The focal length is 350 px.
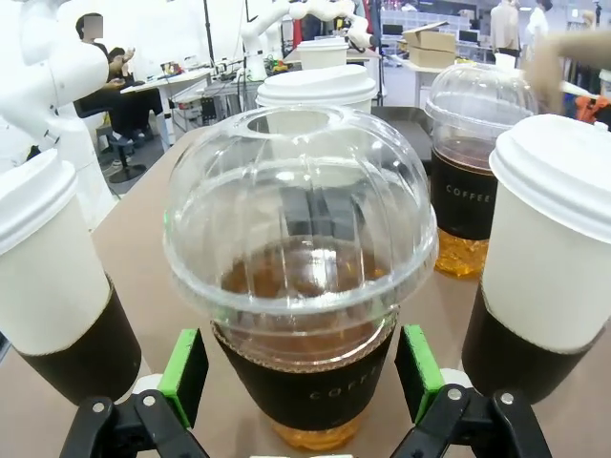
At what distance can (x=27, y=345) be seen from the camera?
0.413ft

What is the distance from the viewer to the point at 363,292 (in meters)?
0.082

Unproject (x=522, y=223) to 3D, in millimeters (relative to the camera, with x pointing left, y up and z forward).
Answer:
(-79, 5, 110)

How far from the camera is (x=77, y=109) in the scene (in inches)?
92.73

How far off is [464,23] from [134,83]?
17.347 feet

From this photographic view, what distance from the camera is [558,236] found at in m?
0.094

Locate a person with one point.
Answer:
(119, 77)

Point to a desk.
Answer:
[182,80]

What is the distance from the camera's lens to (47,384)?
0.692 feet

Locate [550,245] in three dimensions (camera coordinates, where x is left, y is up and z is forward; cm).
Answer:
(-8.5, -0.3, 9.9)

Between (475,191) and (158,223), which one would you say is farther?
(158,223)

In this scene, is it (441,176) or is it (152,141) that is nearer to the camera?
(441,176)

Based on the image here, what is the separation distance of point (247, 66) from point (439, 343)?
7.294 feet

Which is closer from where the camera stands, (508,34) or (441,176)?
(441,176)

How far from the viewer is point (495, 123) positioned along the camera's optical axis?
7.57 inches

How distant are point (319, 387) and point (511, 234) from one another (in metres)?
0.092

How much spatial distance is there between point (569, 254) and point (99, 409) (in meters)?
0.157

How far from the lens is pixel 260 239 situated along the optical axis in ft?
0.289

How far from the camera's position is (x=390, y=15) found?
4.694 metres
